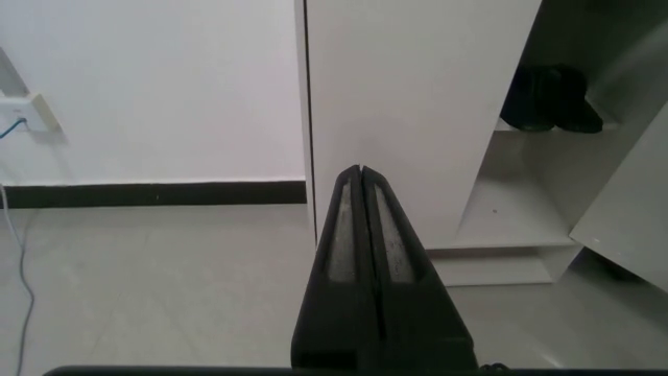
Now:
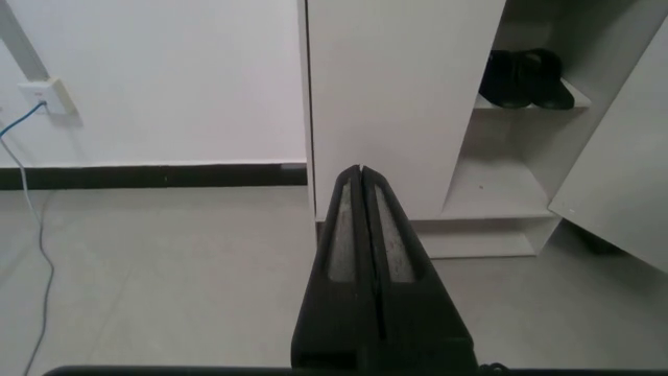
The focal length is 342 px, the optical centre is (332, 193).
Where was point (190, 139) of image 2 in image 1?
[182, 156]
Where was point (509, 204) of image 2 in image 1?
[527, 231]
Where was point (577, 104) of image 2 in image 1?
[605, 127]
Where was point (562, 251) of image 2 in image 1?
[583, 280]
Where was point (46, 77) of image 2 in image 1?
[25, 93]
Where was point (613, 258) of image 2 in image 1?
[636, 286]
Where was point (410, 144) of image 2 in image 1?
[422, 172]
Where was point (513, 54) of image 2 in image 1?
[532, 69]
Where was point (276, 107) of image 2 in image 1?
[274, 123]
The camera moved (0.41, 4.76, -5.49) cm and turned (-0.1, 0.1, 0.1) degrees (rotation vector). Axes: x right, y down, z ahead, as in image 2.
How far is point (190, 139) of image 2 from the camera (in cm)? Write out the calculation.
Match in image 1: (182, 156)
Lens distortion: small
With the camera's turn undone = (182, 156) rotated by (0.1, -0.1, -0.1) degrees = (181, 156)
Disparity in y = 156 - 139 = 17 px
Pixels from centre = 156 - 193 = -37 px
Depth = (focal length * move down - pixels from centre * move ahead) / disparity = (342 * 4.76 - (-37) * (-5.49)) / 17 = (1627.92 - 203.13) / 17 = 1424.79 / 17 = 83.8 cm
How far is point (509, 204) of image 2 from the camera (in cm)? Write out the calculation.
Match in image 1: (527, 231)
Lens distortion: small
With the camera's turn undone = (527, 231) rotated by (0.1, -0.1, -0.1) degrees = (526, 230)
Disparity in y = 230 - 204 = 26 px
Pixels from centre = 230 - 193 = 37 px
Depth = (focal length * move down - pixels from centre * move ahead) / disparity = (342 * 4.76 - 37 * (-5.49)) / 26 = (1627.92 - (-203.13)) / 26 = 1831.05 / 26 = 70.4 cm
